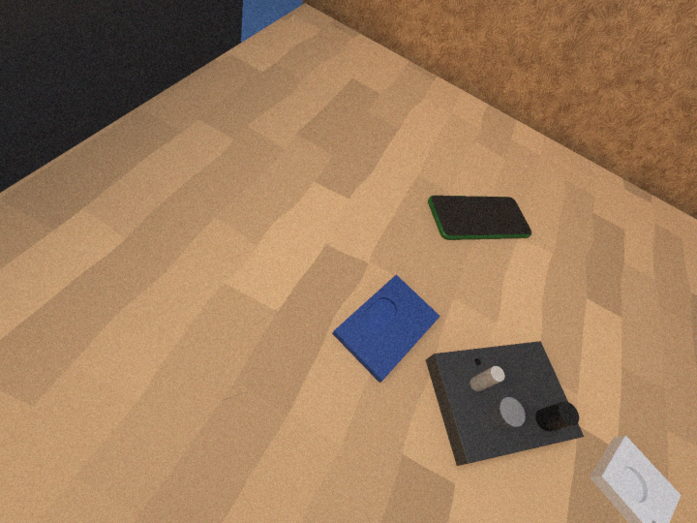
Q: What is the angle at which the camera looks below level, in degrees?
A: 54
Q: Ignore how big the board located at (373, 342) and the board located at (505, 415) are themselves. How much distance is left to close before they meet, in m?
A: 0.018
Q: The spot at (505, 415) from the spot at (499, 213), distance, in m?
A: 0.280
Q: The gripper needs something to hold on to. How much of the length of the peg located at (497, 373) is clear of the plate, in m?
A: 0.034
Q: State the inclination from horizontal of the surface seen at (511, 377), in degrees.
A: 0
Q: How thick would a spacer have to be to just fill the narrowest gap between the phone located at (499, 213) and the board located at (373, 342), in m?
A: 0.097
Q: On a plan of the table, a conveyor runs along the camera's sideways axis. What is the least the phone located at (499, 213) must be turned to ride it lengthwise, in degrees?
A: 13
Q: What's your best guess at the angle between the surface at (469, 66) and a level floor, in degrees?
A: 90
